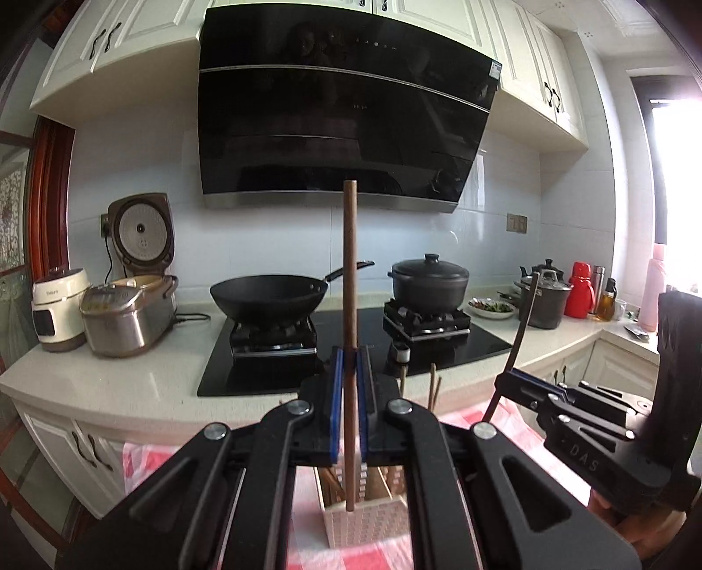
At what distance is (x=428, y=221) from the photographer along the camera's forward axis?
1062 mm

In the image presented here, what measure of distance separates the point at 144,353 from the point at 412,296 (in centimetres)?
75.7

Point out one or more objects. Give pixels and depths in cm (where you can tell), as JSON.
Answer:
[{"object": "brown wooden chopstick", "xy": [350, 272], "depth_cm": 11.7}, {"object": "rice cooker", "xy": [132, 316], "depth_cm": 51.1}, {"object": "dark chopstick", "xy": [524, 324]}, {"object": "black pot", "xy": [430, 287], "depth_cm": 69.4}, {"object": "wok", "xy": [270, 298]}, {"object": "counter", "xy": [145, 382], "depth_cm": 44.6}]

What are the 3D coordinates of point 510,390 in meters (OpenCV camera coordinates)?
(0.112, 0.071, 0.156)

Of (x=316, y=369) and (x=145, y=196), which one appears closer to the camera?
(x=316, y=369)

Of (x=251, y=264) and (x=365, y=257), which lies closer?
(x=251, y=264)

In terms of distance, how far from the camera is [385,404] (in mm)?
84

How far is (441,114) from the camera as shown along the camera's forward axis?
68.2cm

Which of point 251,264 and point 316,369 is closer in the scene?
point 316,369

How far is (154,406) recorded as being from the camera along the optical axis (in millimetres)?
381

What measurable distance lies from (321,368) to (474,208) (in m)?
0.988

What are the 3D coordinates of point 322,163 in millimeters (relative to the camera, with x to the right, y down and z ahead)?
(-81, -372, 746)

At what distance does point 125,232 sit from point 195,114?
0.482 metres

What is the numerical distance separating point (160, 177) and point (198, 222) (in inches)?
9.38

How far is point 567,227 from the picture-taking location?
1073 mm

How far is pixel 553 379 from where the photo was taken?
69.9 cm

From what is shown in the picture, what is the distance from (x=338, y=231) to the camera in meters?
0.971

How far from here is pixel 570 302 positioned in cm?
87.5
